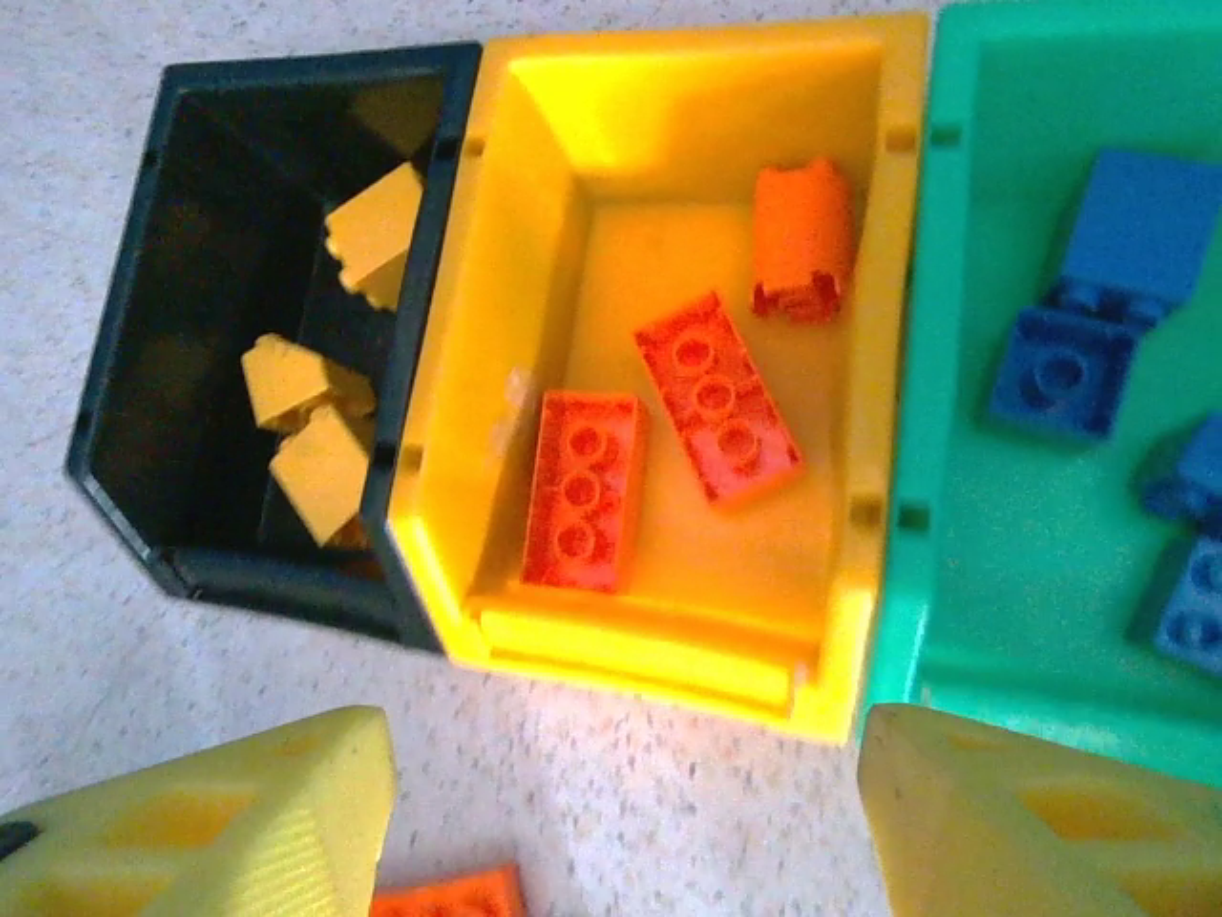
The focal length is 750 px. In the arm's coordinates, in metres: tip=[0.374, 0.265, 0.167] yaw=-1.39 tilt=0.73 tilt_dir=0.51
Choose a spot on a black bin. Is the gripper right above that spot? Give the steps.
Black bin: pixel (260, 144)
Going straight down, the gripper lands at: (740, 684)
Gap right in the picture ~ -0.163 m
Gap up in the picture ~ 0.189 m
Picture right, in the arm's axes = (cos(yaw), sin(yaw)) = (cos(-1.39), sin(-1.39)) = (0.180, -0.984)
Picture up, in the arm's axes = (-sin(yaw), cos(yaw)) = (0.984, 0.180)
Move = gap right * picture right + gap up * picture up = -0.163 * (0.180, -0.984) + 0.189 * (0.984, 0.180) = (0.157, 0.194) m
Goal = tip + move = (0.374, 0.265) + (0.157, 0.194) = (0.531, 0.459) m
Distance to move = sqrt(0.157**2 + 0.194**2) = 0.250 m
Lined up (within 0.02 m)? 0.250 >= 0.02, so no
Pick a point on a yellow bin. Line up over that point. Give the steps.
Yellow bin: pixel (617, 151)
Going straight down, the gripper lands at: (740, 684)
Gap right in the picture ~ -0.031 m
Gap up in the picture ~ 0.165 m
Picture right, in the arm's axes = (cos(yaw), sin(yaw)) = (cos(-1.39), sin(-1.39)) = (0.180, -0.984)
Picture up, in the arm's axes = (-sin(yaw), cos(yaw)) = (0.984, 0.180)
Move = gap right * picture right + gap up * picture up = -0.031 * (0.180, -0.984) + 0.165 * (0.984, 0.180) = (0.157, 0.060) m
Goal = tip + move = (0.374, 0.265) + (0.157, 0.060) = (0.531, 0.325) m
Distance to move = sqrt(0.157**2 + 0.060**2) = 0.168 m
Lined up already (within 0.02 m)? 0.168 >= 0.02, so no
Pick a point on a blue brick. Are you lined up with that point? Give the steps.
Blue brick: pixel (1062, 373)
Going straight down, the gripper lands at: (740, 684)
Gap right in the picture ~ 0.092 m
Gap up in the picture ~ 0.083 m
Picture right, in the arm's axes = (cos(yaw), sin(yaw)) = (cos(-1.39), sin(-1.39)) = (0.180, -0.984)
Picture up, in the arm's axes = (-sin(yaw), cos(yaw)) = (0.984, 0.180)
Move = gap right * picture right + gap up * picture up = 0.092 * (0.180, -0.984) + 0.083 * (0.984, 0.180) = (0.098, -0.076) m
Goal = tip + move = (0.374, 0.265) + (0.098, -0.076) = (0.472, 0.189) m
Distance to move = sqrt(0.098**2 + (-0.076)**2) = 0.124 m
Lined up (within 0.02 m)? 0.124 >= 0.02, so no
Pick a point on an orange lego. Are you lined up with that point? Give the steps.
Orange lego: pixel (592, 434)
Going straight down, the gripper lands at: (740, 684)
Gap right in the picture ~ -0.046 m
Gap up in the picture ~ 0.077 m
Picture right, in the arm's axes = (cos(yaw), sin(yaw)) = (cos(-1.39), sin(-1.39)) = (0.180, -0.984)
Picture up, in the arm's axes = (-sin(yaw), cos(yaw)) = (0.984, 0.180)
Move = gap right * picture right + gap up * picture up = -0.046 * (0.180, -0.984) + 0.077 * (0.984, 0.180) = (0.067, 0.059) m
Goal = tip + move = (0.374, 0.265) + (0.067, 0.059) = (0.441, 0.324) m
Distance to move = sqrt(0.067**2 + 0.059**2) = 0.089 m
Lined up (within 0.02 m)? 0.089 >= 0.02, so no
